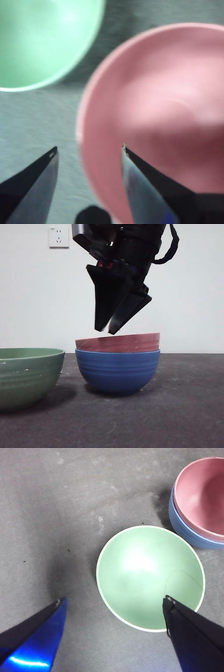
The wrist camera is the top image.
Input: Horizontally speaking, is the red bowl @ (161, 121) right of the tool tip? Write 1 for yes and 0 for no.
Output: 1
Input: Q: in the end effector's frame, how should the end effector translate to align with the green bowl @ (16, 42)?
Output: 8.3 cm to the left, then 5.9 cm up.
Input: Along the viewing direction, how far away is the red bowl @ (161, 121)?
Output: About 21.3 cm.
